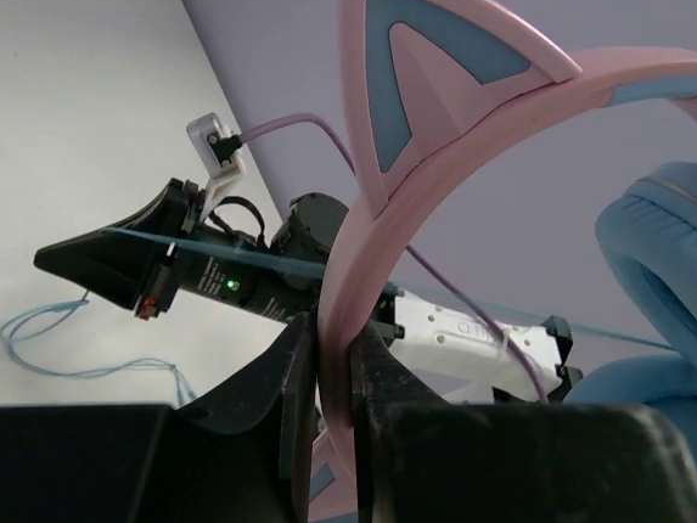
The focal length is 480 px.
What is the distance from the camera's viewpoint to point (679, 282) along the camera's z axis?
14.1 cm

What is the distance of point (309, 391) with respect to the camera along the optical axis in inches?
4.64

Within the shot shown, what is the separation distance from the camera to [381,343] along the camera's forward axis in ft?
0.377

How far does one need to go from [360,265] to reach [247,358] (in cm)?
61.7

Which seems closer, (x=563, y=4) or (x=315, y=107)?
(x=563, y=4)

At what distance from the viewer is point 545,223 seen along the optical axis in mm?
754

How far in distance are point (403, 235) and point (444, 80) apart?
3.6cm

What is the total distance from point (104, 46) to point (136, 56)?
0.189 feet

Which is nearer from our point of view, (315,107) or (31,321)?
(31,321)

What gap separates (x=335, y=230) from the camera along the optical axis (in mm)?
357

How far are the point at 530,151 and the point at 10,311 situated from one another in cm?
69.6

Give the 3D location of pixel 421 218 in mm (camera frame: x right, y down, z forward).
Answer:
(17, -10, 113)

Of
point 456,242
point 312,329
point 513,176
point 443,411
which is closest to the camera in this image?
point 443,411

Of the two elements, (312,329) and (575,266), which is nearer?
(312,329)

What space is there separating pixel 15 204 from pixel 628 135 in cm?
77.6

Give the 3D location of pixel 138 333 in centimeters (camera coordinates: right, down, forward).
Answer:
(-24.1, 8.3, 54.4)

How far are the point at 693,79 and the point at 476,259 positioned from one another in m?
0.712

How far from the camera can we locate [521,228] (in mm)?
767

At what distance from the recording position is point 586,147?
0.706 metres

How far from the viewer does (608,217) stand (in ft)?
0.496

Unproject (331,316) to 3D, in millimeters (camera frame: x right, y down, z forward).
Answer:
(-4, 14, 123)

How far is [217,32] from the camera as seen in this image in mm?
855

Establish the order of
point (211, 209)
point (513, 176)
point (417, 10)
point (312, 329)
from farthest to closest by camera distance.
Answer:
point (513, 176) > point (211, 209) > point (312, 329) > point (417, 10)
